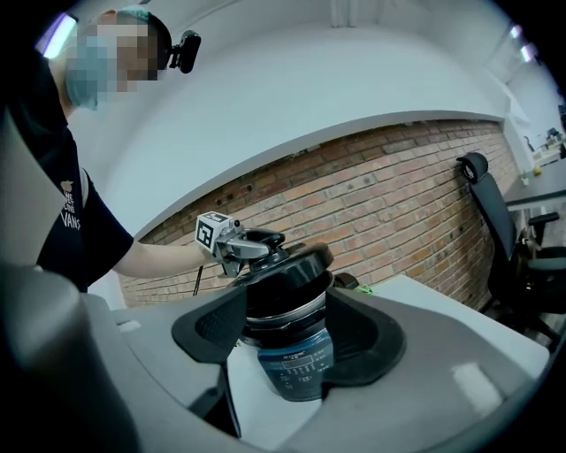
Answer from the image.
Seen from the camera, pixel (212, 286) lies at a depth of 65.3cm.
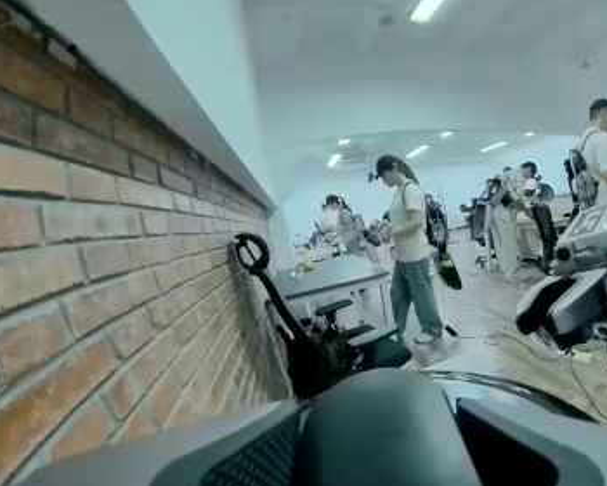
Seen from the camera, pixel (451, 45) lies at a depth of 249.8cm.
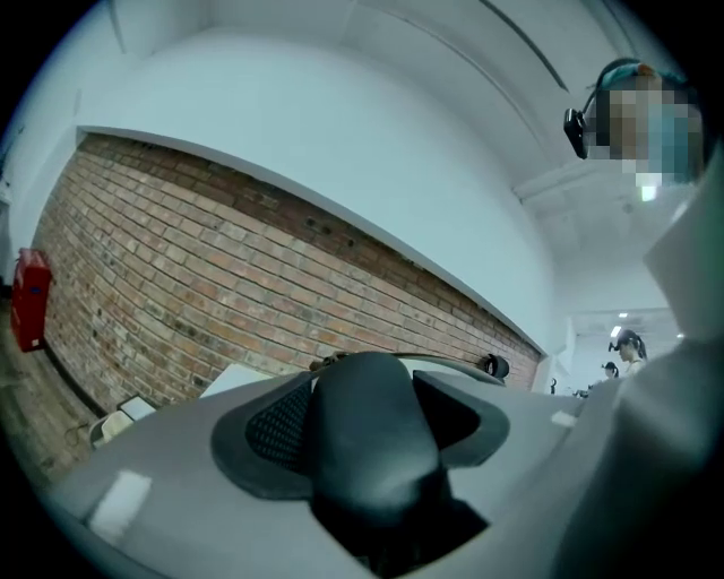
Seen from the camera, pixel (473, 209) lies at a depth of 89.5cm.
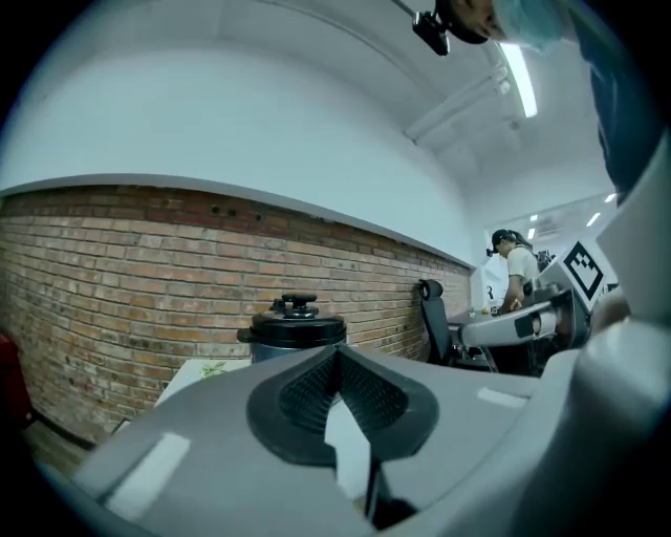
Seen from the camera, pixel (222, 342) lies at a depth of 51.7cm.
